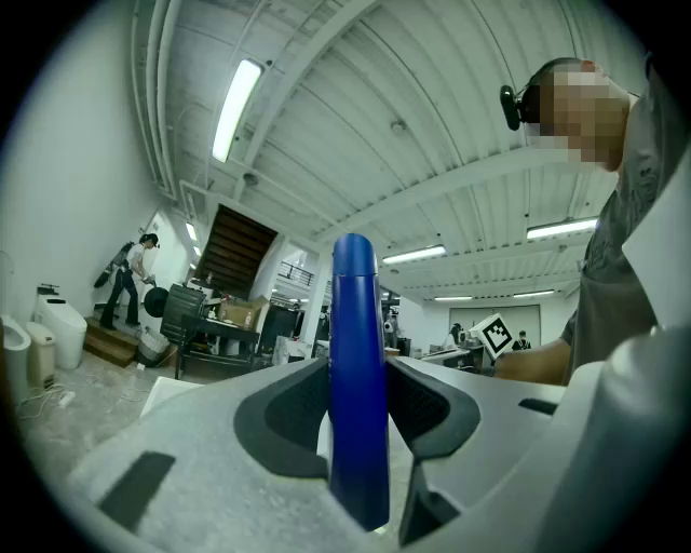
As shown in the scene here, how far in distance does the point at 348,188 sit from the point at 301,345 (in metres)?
2.39

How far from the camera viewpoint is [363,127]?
1216mm

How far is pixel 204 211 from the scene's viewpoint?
100.95 inches

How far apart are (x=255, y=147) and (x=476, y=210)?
2749mm

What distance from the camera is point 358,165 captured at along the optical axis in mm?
1652

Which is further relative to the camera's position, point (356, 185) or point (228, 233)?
point (228, 233)

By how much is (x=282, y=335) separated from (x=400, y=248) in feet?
9.29

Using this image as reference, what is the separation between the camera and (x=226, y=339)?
7.467ft

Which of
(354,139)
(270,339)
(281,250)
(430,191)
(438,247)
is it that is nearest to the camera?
(354,139)

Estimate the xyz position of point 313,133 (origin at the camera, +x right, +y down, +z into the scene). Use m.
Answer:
(-0.377, -1.465, 1.318)

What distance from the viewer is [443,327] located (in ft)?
17.41

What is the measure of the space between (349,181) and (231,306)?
240.7 cm

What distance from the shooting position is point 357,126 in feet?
3.97

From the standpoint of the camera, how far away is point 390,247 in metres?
3.23

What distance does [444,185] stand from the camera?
1456mm

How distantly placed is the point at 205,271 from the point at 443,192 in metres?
4.88

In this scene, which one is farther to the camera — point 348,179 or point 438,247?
point 438,247

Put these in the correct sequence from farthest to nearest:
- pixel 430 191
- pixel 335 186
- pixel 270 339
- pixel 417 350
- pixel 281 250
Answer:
pixel 417 350 > pixel 281 250 > pixel 270 339 > pixel 335 186 > pixel 430 191

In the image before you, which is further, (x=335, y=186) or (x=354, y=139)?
(x=335, y=186)

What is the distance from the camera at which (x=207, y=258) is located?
10.067 ft

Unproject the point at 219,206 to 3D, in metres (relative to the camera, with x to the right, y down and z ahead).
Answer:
(-2.348, -1.271, 2.332)

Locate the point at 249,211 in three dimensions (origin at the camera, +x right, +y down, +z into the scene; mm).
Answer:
(-1709, -1130, 2404)

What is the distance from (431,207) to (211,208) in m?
3.78
